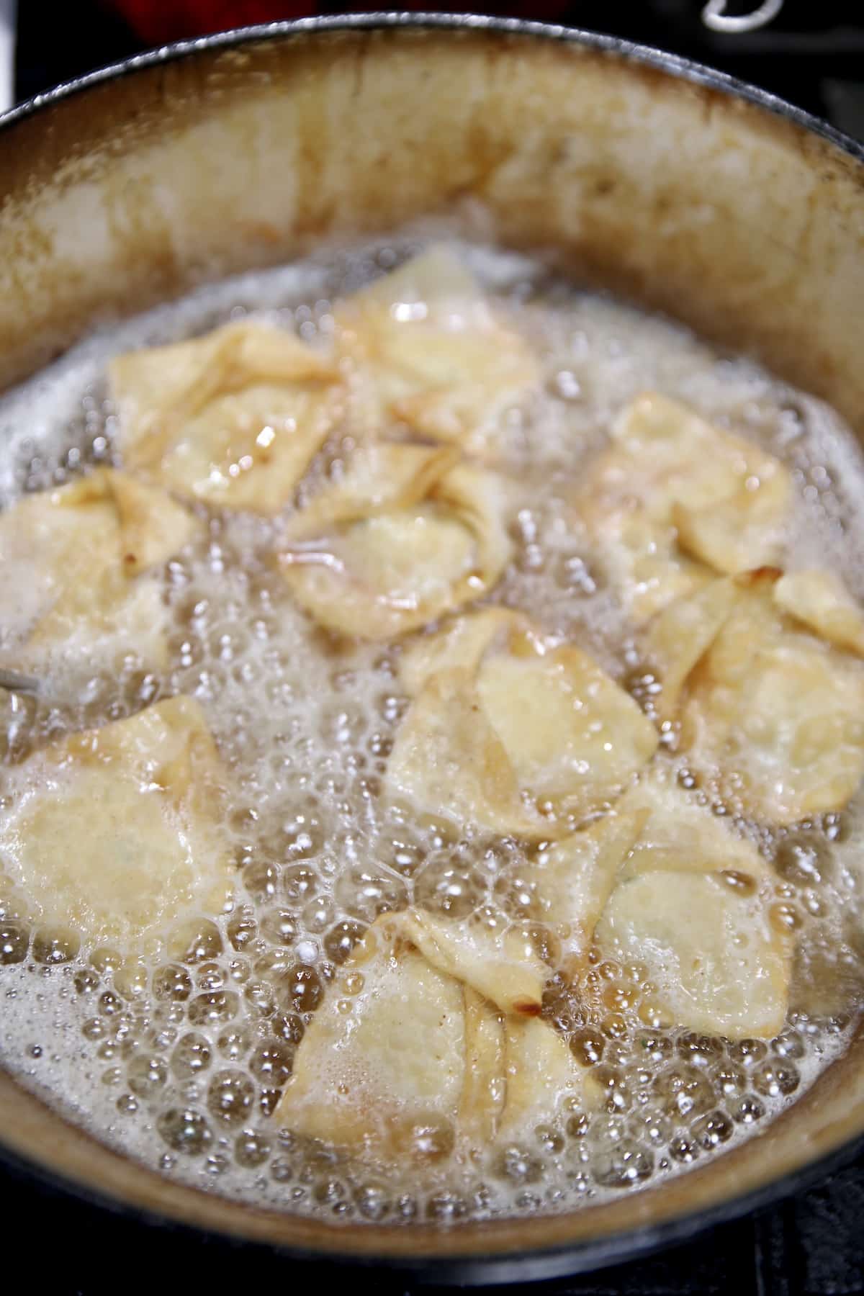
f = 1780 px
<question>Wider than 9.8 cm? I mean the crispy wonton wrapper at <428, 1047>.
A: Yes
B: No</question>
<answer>B: No</answer>
